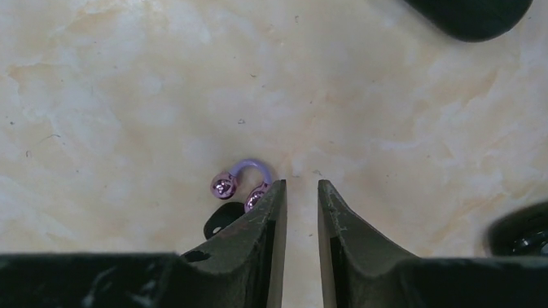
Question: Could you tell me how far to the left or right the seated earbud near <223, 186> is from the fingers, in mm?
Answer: 40 left

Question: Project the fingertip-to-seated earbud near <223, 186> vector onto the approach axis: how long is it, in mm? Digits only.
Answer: 17

